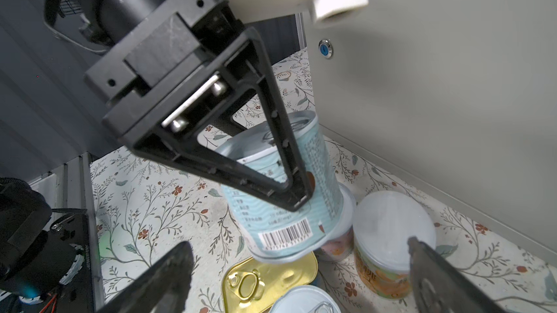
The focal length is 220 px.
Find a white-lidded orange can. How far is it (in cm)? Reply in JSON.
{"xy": [390, 226], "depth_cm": 21.2}
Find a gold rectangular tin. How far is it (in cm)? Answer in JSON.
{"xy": [271, 280], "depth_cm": 23.0}
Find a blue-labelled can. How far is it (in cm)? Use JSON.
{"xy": [320, 202], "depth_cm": 12.4}
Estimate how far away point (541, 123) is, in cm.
18.5
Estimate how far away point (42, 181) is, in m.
0.48
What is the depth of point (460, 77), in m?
0.21
